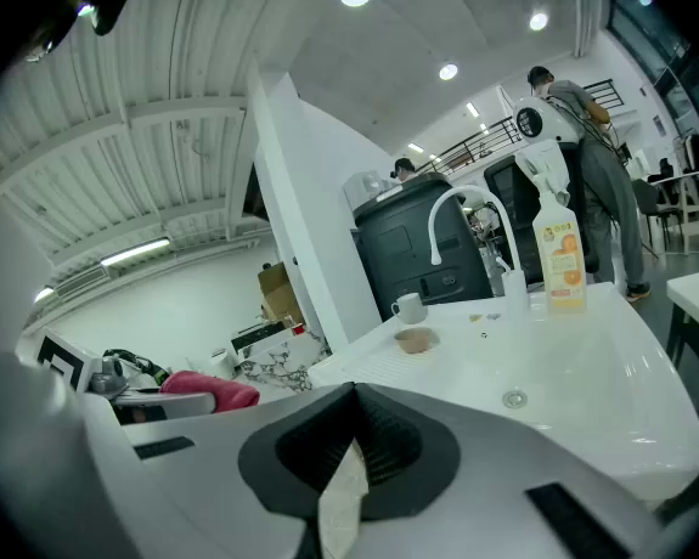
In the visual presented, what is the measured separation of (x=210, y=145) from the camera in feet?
5.183

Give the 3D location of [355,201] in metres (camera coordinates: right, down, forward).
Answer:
(0.071, -0.960, 2.178)

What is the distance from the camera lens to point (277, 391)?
0.877m

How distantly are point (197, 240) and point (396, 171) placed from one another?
164.07 inches

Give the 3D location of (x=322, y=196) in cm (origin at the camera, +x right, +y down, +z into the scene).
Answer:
(-13.7, -42.7, 90.4)

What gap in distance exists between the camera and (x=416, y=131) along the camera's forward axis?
399.8cm

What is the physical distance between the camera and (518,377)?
24.1 cm

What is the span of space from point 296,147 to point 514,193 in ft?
3.664

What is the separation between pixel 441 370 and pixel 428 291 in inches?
20.85

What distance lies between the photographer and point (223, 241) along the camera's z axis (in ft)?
12.378

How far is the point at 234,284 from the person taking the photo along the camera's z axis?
3.824 metres

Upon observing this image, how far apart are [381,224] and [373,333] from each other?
0.561 meters

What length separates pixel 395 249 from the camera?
90.2cm

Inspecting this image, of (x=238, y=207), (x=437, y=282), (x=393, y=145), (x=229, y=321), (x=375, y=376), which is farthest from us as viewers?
(x=393, y=145)

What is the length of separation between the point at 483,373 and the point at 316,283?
0.759 m

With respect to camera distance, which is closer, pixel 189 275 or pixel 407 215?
pixel 407 215

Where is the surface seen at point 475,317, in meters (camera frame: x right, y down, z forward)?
(0.378, 0.110, 0.479)

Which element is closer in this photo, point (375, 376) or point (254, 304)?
point (375, 376)

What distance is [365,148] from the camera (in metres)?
2.875

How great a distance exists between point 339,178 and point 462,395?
2.642 m

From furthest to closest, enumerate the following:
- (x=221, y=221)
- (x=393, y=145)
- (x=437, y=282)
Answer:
(x=393, y=145), (x=221, y=221), (x=437, y=282)

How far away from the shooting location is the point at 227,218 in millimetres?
2942

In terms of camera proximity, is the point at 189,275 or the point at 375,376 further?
the point at 189,275
